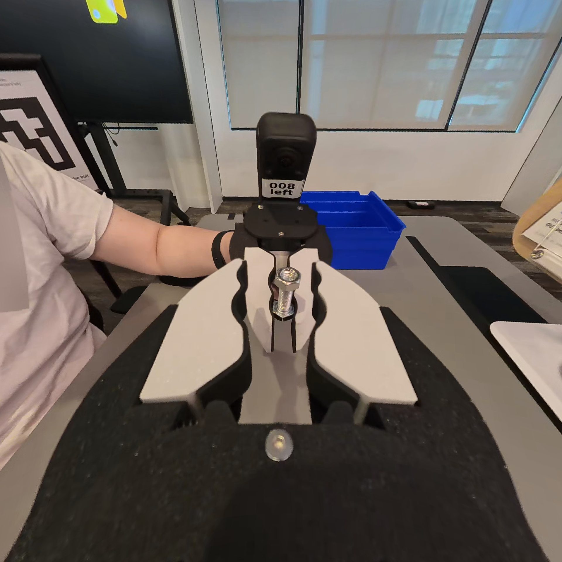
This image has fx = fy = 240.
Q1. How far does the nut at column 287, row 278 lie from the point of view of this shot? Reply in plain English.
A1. Around 15.6 cm.

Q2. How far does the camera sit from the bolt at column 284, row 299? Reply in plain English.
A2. The depth is 16.8 cm.

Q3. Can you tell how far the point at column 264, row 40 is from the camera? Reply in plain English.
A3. Depth: 212.1 cm.

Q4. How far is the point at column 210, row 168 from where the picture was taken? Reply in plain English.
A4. It's about 244.1 cm away.

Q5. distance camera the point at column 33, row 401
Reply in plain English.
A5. Roughly 28.2 cm.

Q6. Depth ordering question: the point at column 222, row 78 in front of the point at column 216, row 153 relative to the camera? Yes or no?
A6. yes

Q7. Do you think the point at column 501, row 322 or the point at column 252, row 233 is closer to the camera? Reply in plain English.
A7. Looks like the point at column 252, row 233.

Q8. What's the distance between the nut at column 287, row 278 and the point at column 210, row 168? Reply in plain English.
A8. roughly 266.8 cm

